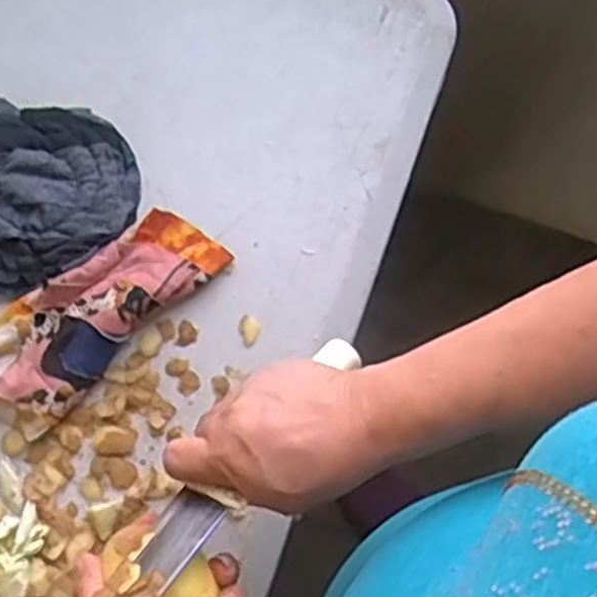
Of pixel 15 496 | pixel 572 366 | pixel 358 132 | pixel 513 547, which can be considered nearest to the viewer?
pixel 513 547

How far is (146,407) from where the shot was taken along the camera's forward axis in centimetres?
53.9

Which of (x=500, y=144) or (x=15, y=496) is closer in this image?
(x=15, y=496)

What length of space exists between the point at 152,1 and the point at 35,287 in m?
0.24

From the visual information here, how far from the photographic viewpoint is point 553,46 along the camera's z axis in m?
0.90

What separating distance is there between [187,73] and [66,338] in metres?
0.22

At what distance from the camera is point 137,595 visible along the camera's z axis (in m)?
0.37

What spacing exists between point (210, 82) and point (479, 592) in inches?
17.00

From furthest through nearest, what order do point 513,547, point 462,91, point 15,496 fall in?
point 462,91
point 15,496
point 513,547

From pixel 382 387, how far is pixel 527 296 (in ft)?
0.27

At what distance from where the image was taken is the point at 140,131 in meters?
0.58

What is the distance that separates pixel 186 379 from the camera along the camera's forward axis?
1.785 ft

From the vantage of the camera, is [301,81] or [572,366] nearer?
[572,366]

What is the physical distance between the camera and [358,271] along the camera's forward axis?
21.98 inches

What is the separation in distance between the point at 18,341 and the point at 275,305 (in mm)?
178

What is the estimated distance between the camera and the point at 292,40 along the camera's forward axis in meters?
0.59

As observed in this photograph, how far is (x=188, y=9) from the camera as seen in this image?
1.964 feet

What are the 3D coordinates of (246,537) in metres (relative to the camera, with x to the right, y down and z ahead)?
(-0.034, 0.154, 0.521)

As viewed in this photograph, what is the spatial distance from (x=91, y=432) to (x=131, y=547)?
151 mm

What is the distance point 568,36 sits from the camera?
2.860 ft

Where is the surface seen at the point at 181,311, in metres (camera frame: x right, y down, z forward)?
(-0.082, 0.009, 0.554)

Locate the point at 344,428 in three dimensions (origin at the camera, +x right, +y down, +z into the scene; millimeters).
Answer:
(23, 64, 396)
